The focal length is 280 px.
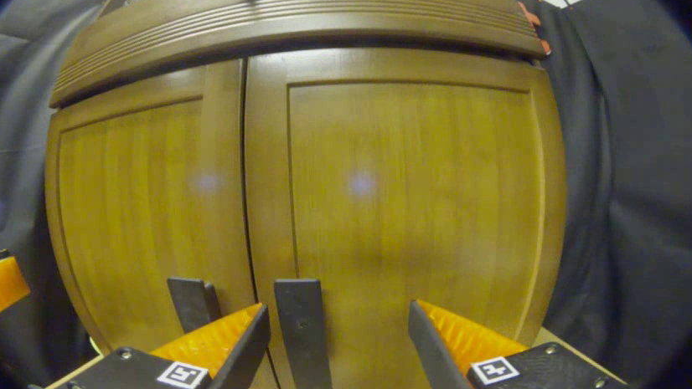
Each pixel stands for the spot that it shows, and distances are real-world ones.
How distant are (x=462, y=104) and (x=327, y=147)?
4.55 inches

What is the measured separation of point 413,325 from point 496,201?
129 mm

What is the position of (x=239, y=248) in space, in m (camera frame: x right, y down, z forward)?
(-0.082, 0.047, 0.192)

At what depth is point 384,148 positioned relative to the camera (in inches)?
7.54

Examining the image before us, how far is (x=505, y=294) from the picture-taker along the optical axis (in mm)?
204

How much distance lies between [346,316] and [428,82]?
0.734 ft

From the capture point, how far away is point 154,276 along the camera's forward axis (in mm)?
189

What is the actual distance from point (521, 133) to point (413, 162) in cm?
10.9

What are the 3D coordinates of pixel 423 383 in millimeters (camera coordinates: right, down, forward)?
(85, 227, 210)

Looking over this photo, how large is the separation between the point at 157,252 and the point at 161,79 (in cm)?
17.5

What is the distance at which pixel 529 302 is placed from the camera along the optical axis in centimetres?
20.5

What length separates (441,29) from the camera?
0.177 meters

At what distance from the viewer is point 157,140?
182 mm

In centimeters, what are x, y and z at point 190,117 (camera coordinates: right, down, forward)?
(-12.5, -7.1, 18.3)

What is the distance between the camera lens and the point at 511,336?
210mm

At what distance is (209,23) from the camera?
17.0cm

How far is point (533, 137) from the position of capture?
194 mm
